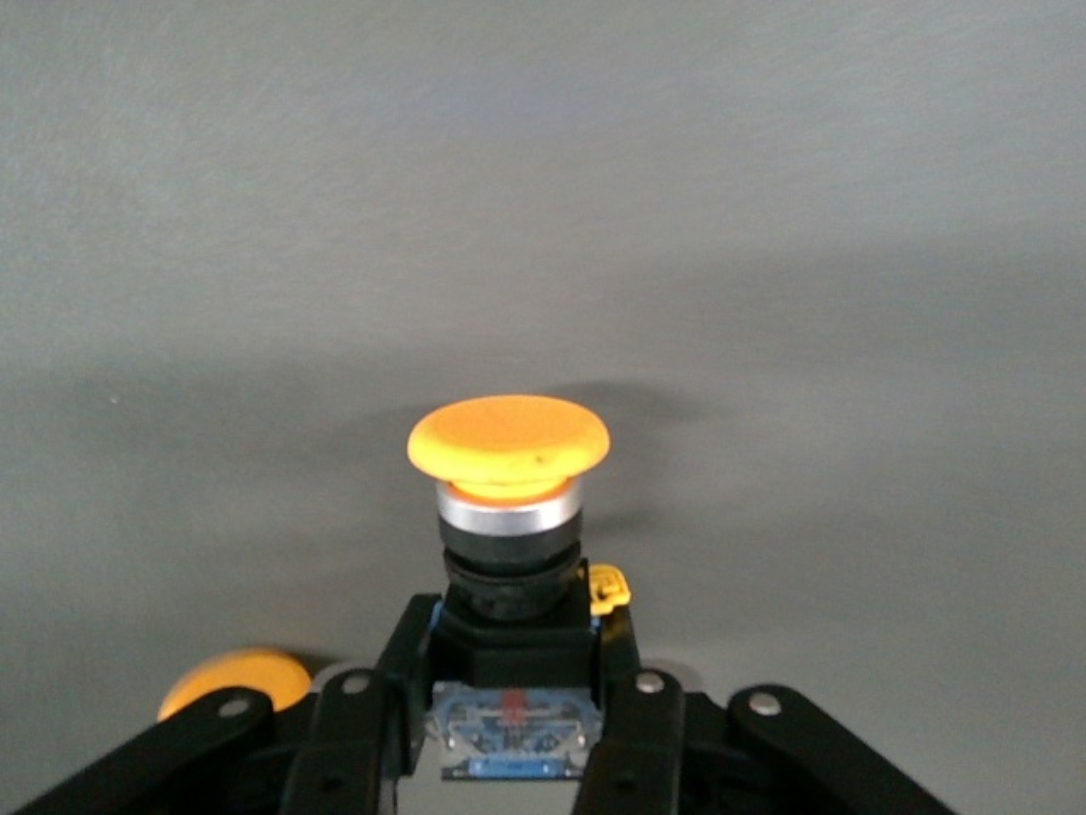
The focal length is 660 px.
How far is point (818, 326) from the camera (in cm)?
18.0
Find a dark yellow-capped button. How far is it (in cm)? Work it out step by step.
Position in the image: (503, 449)
Edge pixels: (408, 448), (608, 448)
Span in the image = 608 - 408 = 200 px
True span: about 4.2 cm
Distance = focal length * true span / span in the image = 660 * 4.2 / 200 = 13.9 cm
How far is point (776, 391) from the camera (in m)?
0.185
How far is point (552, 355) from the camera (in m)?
0.182
